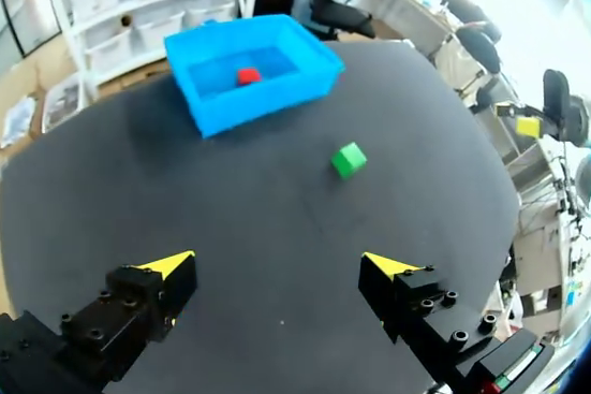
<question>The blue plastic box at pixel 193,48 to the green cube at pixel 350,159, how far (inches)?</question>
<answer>11.6</answer>
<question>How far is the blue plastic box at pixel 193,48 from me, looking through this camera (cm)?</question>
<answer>30.8</answer>
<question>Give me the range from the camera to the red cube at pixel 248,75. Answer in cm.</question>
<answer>30.8</answer>
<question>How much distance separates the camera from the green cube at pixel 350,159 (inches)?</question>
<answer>11.0</answer>
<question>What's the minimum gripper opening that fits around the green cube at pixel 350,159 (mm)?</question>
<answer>42</answer>
